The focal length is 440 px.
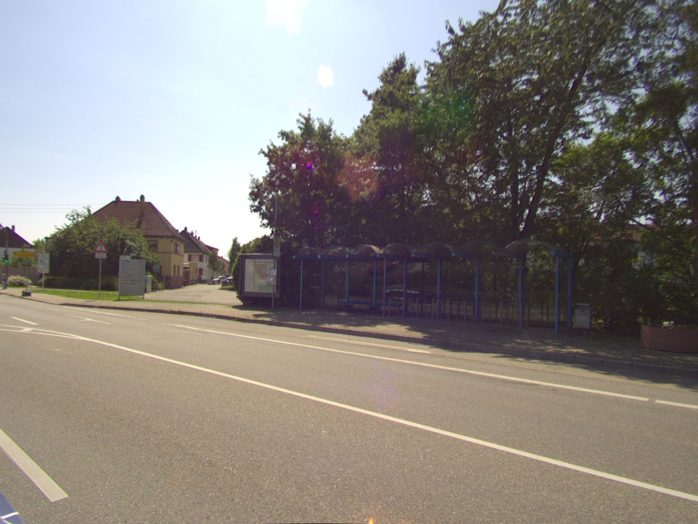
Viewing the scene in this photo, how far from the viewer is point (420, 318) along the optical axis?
16.8 meters

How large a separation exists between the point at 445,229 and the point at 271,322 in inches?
292

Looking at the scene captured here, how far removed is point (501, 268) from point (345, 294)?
6662 mm

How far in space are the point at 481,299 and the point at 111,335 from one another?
41.2ft

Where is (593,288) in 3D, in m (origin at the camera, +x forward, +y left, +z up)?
(14.66, -7.88, -0.82)

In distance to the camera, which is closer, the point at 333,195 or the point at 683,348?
the point at 683,348

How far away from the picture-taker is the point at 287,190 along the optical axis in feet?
67.0

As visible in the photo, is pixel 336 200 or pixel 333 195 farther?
pixel 333 195

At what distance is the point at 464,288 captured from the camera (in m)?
17.3

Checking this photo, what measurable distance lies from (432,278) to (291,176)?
761 centimetres

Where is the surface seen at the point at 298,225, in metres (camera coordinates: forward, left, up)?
(20.65, 2.45, 1.70)

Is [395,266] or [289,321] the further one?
[395,266]

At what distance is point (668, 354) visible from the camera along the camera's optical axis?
9895 millimetres

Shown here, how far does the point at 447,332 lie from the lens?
13.2 m

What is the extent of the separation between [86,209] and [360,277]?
4285 cm

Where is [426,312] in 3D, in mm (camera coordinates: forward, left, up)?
(18267, -3186, -2020)

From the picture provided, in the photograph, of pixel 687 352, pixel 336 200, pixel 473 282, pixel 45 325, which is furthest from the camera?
pixel 336 200

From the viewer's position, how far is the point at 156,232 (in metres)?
56.5

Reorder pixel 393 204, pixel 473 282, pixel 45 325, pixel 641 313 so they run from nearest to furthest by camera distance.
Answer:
1. pixel 45 325
2. pixel 641 313
3. pixel 473 282
4. pixel 393 204

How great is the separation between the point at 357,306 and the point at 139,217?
48319mm

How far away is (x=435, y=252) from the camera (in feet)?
60.4

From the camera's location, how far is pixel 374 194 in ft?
56.9

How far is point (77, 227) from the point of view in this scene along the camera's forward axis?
154 feet
